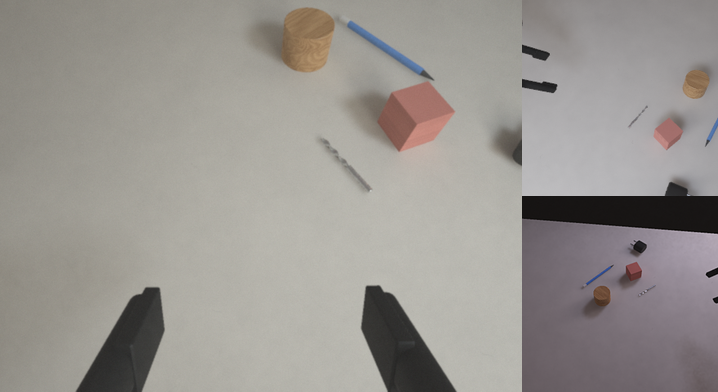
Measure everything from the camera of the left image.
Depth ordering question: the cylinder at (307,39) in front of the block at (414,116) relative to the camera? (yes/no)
no
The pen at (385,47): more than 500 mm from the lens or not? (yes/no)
no
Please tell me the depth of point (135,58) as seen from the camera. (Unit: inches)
13.8 in
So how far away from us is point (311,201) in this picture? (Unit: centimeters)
27.5 cm
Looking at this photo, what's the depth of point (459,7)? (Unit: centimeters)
40.8 cm
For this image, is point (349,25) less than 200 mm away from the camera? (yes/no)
no
